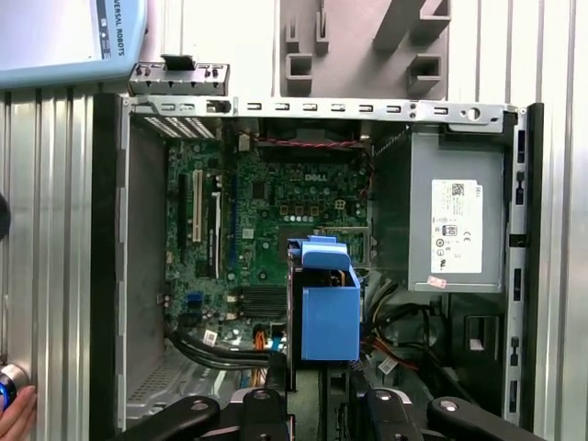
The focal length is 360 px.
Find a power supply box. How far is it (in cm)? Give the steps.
Pixel: (426, 157)
Edges: (455, 292), (458, 144)
Size in pixels = √((458 - 455)² + (292 - 144)²) = 148 px
Real size ≈ 12.3 cm
Distance = focal length · real size / size in pixels = 360 · 12.3 / 148 = 29.9 cm
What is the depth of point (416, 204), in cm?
30.2
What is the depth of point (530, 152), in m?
0.288
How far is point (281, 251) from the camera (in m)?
0.439
